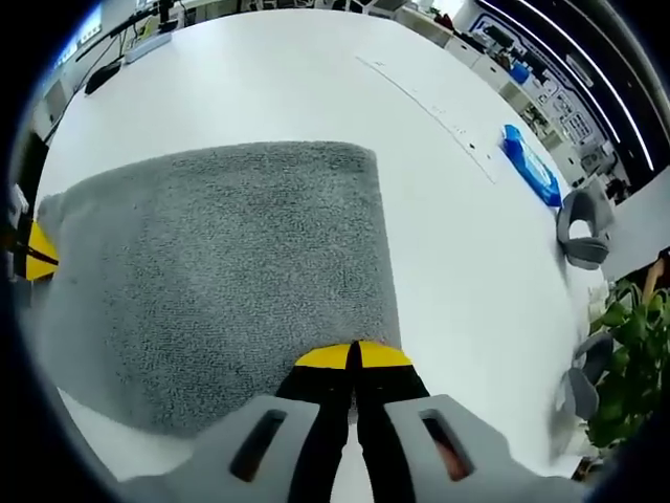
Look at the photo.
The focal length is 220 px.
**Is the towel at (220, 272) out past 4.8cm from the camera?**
yes

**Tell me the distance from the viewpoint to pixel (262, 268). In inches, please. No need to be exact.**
4in

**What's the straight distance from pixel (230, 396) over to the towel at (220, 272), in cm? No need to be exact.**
7cm

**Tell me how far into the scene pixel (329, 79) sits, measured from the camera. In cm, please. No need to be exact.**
22cm

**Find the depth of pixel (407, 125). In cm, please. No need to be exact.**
22cm

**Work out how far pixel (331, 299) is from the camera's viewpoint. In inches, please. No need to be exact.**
5in

